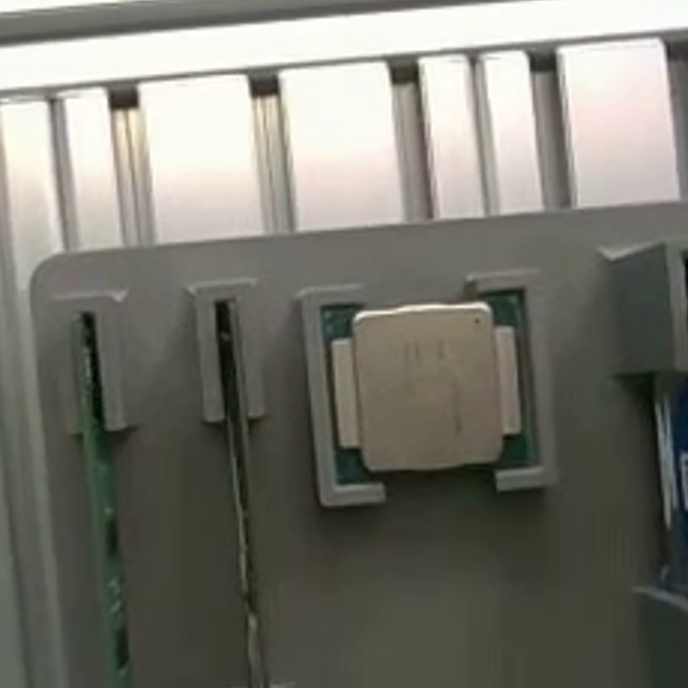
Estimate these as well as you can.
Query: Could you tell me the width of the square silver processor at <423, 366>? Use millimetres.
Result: 40
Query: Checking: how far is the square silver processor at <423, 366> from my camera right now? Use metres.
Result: 0.312
